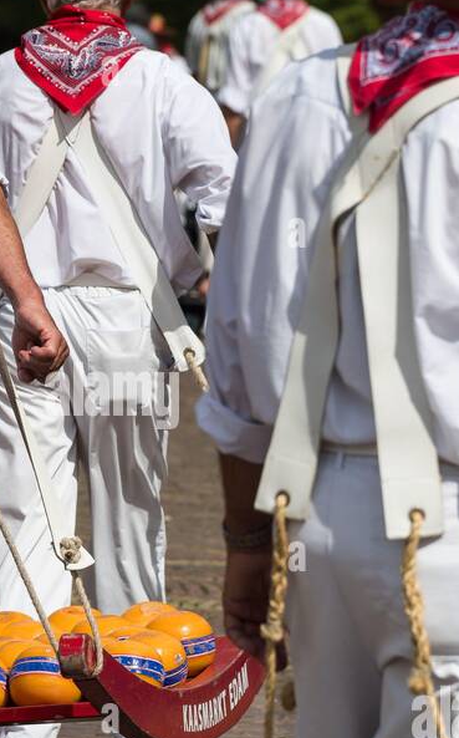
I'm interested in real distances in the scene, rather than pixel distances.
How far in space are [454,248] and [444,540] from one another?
415 millimetres

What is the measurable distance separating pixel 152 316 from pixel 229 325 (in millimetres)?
6417

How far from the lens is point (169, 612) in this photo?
1440 centimetres

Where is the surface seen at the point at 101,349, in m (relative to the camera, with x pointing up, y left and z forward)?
(0.05, 0.34, 14.31)

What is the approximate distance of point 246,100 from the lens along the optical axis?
36325 mm

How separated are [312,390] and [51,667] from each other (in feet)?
16.7

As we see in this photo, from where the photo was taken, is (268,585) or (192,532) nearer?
(268,585)

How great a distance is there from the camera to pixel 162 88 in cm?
1418

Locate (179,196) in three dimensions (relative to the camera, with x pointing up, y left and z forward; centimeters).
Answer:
(47, 14, 1475)

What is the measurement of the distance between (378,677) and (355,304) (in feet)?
1.90

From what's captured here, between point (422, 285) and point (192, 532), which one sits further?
point (192, 532)

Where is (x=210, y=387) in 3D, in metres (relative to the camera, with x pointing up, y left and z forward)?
(-0.03, 0.03, 8.40)

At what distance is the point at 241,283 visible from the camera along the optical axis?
7.92m

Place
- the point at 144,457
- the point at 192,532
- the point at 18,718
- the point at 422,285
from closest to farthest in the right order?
the point at 422,285 < the point at 18,718 < the point at 144,457 < the point at 192,532

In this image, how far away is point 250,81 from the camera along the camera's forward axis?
3611cm

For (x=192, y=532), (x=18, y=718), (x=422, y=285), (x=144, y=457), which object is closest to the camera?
(x=422, y=285)

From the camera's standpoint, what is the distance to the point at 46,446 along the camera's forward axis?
14.4 meters

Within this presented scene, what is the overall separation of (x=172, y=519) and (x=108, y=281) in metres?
9.56

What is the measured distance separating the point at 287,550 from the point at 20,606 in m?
6.90

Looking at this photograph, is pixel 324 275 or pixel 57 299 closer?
pixel 324 275

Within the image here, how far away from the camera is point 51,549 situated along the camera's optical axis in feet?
48.1

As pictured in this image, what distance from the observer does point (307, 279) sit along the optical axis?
772cm

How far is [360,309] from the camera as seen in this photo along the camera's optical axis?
766 cm
